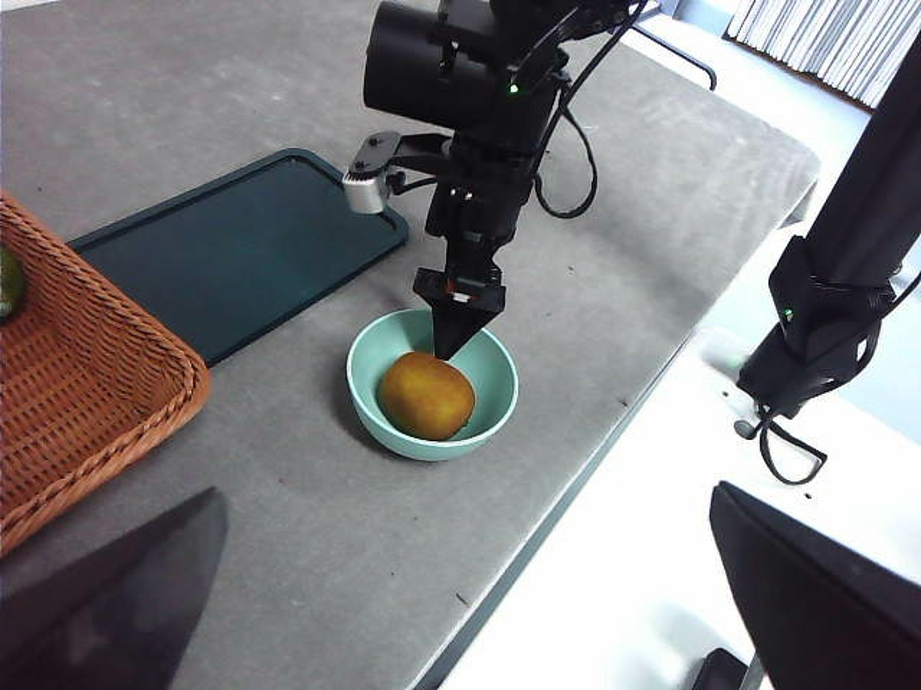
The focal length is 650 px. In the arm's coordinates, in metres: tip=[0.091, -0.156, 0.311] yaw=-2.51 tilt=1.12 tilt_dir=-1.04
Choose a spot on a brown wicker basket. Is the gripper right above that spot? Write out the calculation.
Brown wicker basket: at (72, 374)
Where the gripper would land: below the image
Gap right in the image ≈ -0.221 m
Gap up in the image ≈ 0.227 m
Image right, in the arm's axes = (cos(yaw), sin(yaw)) = (cos(-2.51), sin(-2.51)) = (-0.807, -0.590)
Image up, in the arm's axes = (-sin(yaw), cos(yaw)) = (0.590, -0.807)
Move = gap right · image right + gap up · image up = -0.221 · (-0.807, -0.590) + 0.227 · (0.590, -0.807) = (0.312, -0.053) m
Target = tip + move = (0.091, -0.156) + (0.312, -0.053) = (0.403, -0.209) m
Length of the move = √(0.312² + (-0.053)²) = 0.316 m
Lined up (within 0.02 m)? 0.316 ≥ 0.02, so no
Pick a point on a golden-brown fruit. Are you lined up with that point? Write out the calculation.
Golden-brown fruit: at (426, 396)
Where the gripper would land: below the image
Gap right in the image ≈ 0.016 m
Gap up in the image ≈ 0.226 m
Image right, in the arm's axes = (cos(yaw), sin(yaw)) = (cos(-2.51), sin(-2.51)) = (-0.807, -0.590)
Image up, in the arm's axes = (-sin(yaw), cos(yaw)) = (0.590, -0.807)
Move = gap right · image right + gap up · image up = 0.016 · (-0.807, -0.590) + 0.226 · (0.590, -0.807) = (0.120, -0.192) m
Target = tip + move = (0.091, -0.156) + (0.120, -0.192) = (0.211, -0.348) m
Length of the move = √(0.120² + (-0.192)²) = 0.226 m
Lined up (within 0.02 m)? 0.226 ≥ 0.02, so no
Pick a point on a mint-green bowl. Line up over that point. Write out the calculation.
Mint-green bowl: at (497, 381)
Where the gripper would land: below the image
Gap right in the image ≈ 0.070 m
Gap up in the image ≈ 0.255 m
Image right, in the arm's axes = (cos(yaw), sin(yaw)) = (cos(-2.51), sin(-2.51)) = (-0.807, -0.590)
Image up, in the arm's axes = (-sin(yaw), cos(yaw)) = (0.590, -0.807)
Move = gap right · image right + gap up · image up = 0.070 · (-0.807, -0.590) + 0.255 · (0.590, -0.807) = (0.094, -0.247) m
Target = tip + move = (0.091, -0.156) + (0.094, -0.247) = (0.185, -0.403) m
Length of the move = √(0.094² + (-0.247)²) = 0.264 m
Already lined up (within 0.02 m)? 0.264 ≥ 0.02, so no
